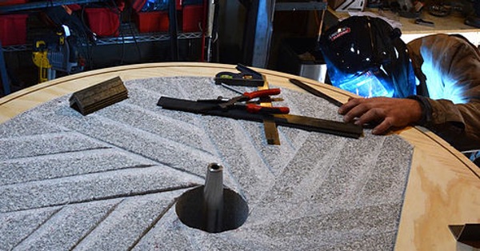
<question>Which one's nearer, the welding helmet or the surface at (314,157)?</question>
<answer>The surface at (314,157)</answer>
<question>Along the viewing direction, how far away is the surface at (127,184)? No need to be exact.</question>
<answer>About 1.4 m</answer>
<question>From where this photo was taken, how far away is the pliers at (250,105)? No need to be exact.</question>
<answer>About 1.7 m</answer>
